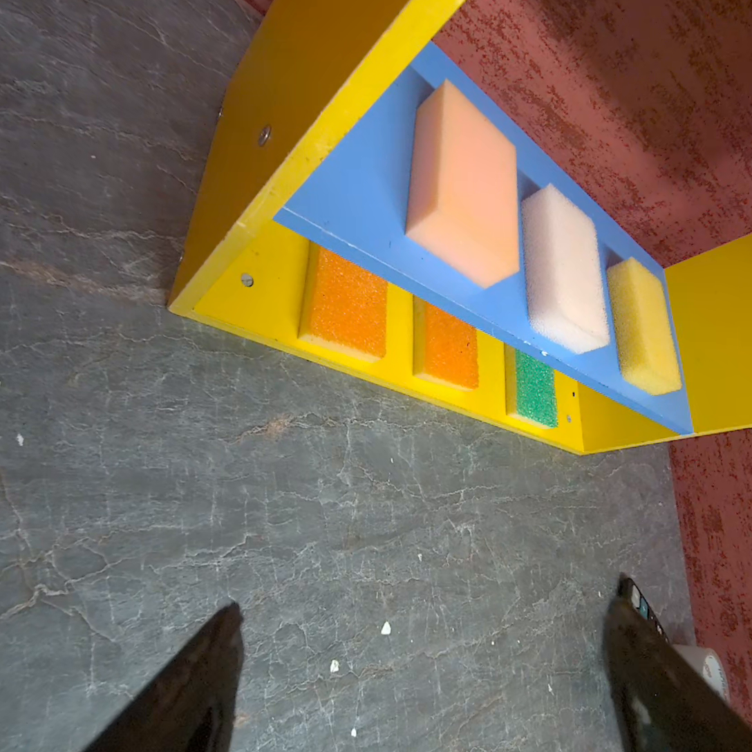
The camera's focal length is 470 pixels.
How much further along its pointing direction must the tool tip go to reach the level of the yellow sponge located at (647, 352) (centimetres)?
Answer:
31.1 cm
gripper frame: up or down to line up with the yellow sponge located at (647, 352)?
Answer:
down
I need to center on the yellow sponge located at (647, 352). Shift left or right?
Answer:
right
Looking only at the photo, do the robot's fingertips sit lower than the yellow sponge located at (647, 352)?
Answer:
yes
